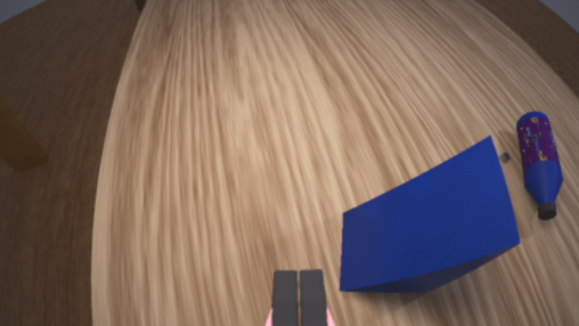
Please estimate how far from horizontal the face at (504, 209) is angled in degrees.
57
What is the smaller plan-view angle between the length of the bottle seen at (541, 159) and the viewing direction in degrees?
22
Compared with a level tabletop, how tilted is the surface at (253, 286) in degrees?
0
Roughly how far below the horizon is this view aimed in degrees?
56
